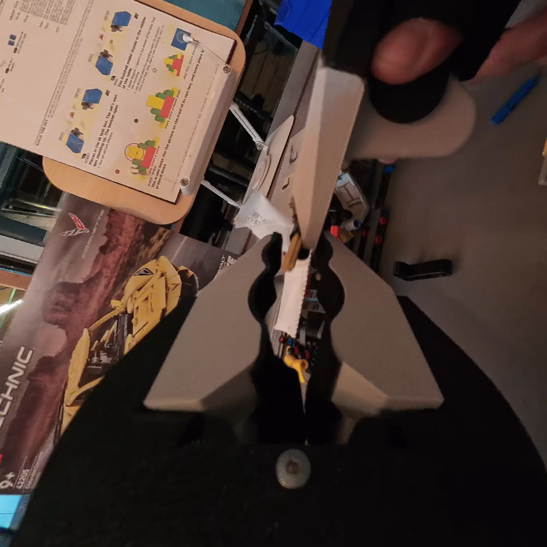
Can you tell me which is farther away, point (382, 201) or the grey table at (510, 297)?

point (382, 201)

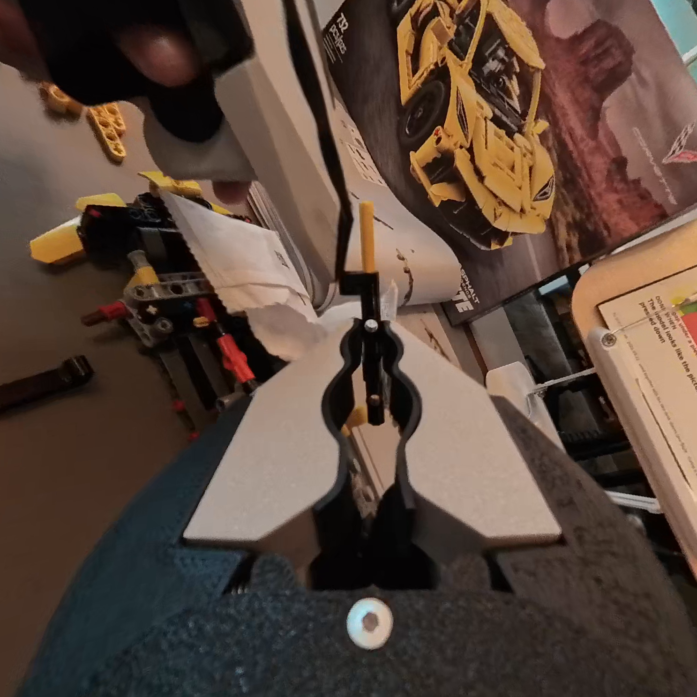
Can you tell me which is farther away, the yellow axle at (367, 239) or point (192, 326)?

point (192, 326)

